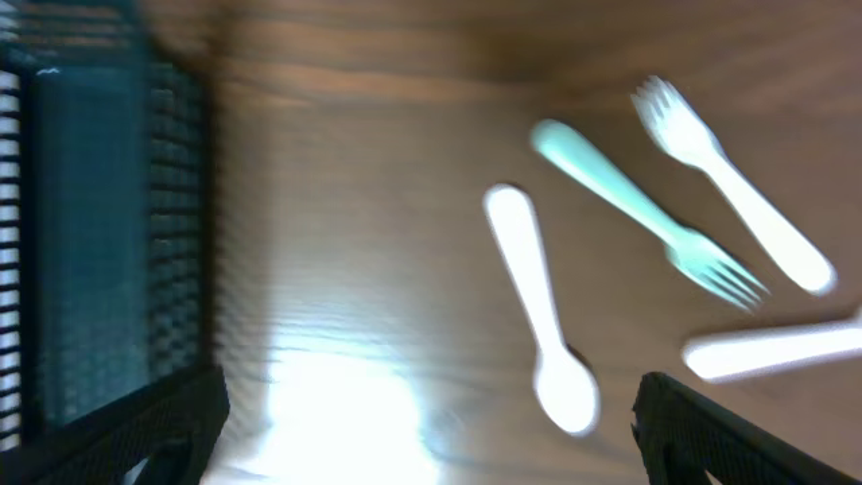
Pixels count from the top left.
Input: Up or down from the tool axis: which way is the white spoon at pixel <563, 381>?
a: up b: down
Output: b
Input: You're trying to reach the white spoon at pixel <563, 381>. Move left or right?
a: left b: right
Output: b
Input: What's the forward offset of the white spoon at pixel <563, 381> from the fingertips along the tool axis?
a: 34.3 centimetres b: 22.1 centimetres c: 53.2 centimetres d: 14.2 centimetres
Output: d
